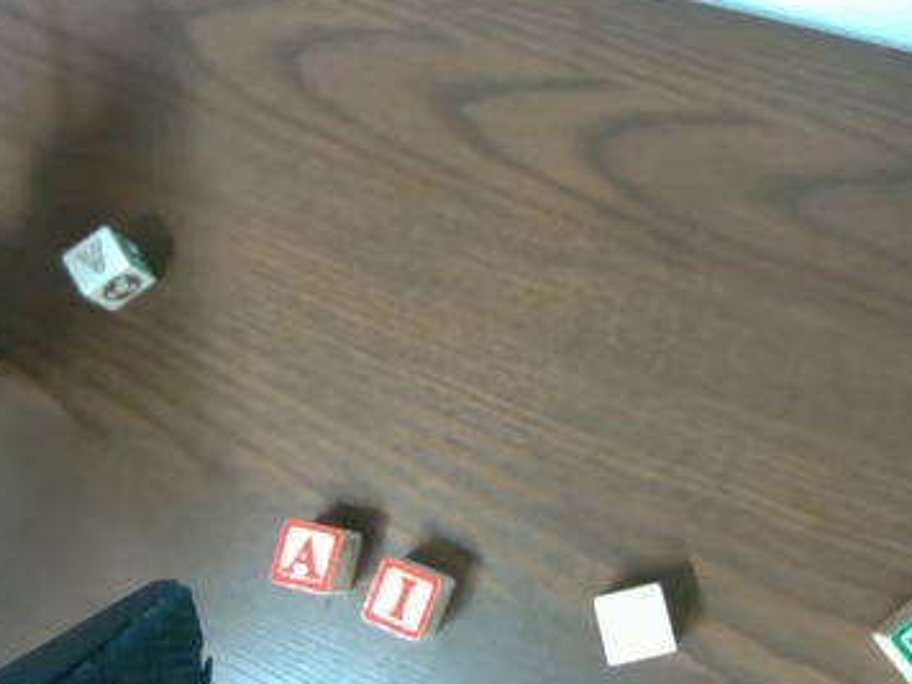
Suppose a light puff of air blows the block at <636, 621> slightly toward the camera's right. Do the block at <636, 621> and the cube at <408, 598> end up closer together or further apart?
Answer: further apart
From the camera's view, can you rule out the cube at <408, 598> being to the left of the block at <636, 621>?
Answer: no
